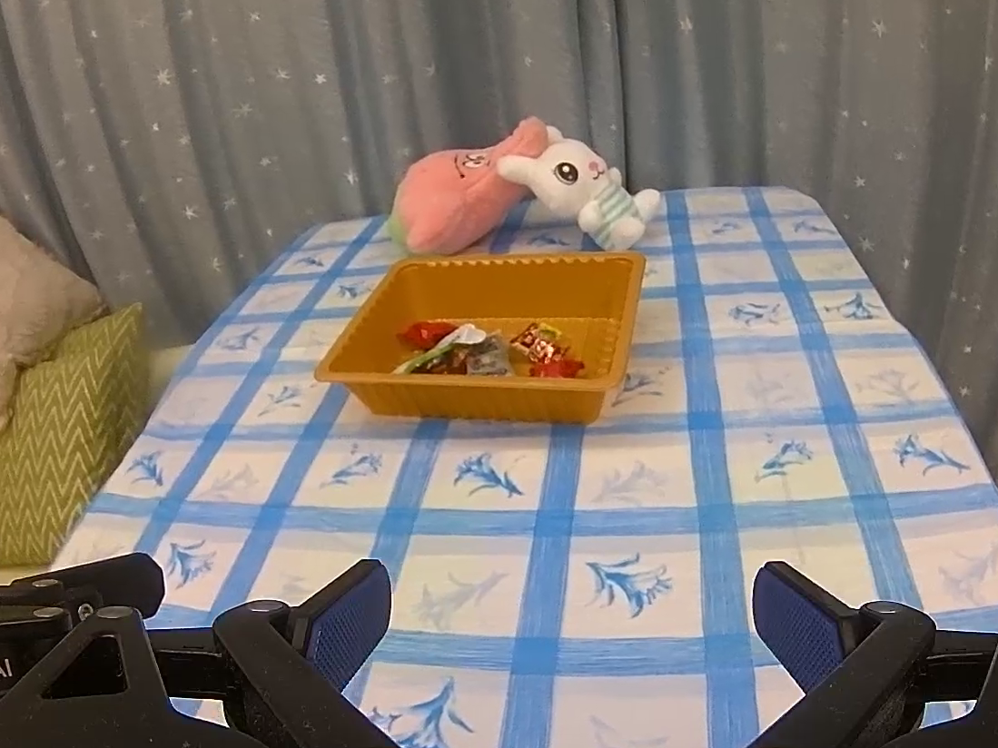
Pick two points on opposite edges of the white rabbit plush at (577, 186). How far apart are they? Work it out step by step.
True size ≈ 15.8 cm
Opposite edges: (532, 157), (645, 229)
Apparent size = √((645 − 532)² + (229 − 157)²) = 134 px
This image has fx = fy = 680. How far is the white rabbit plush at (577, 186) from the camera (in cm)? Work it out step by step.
Distance = focal length × true size / apparent size = 680 × 15.8 / 134 = 80.2 cm
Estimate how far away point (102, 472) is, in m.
0.928
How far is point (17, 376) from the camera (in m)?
0.933
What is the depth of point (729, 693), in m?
0.358
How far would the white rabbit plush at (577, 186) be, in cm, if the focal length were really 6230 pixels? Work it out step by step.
Distance = focal length × true size / apparent size = 6230 × 15.8 / 134 = 734.6 cm
